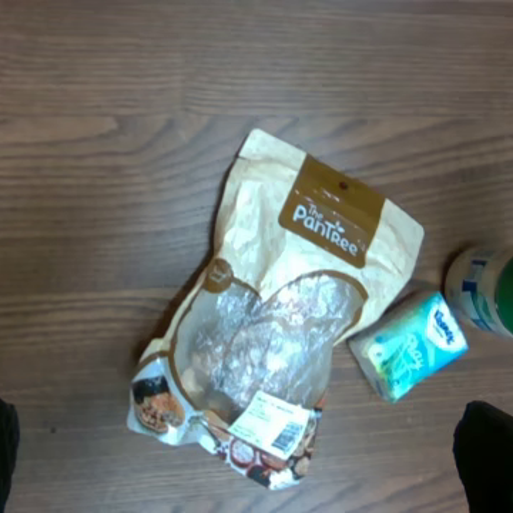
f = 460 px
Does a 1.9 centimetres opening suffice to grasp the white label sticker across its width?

No

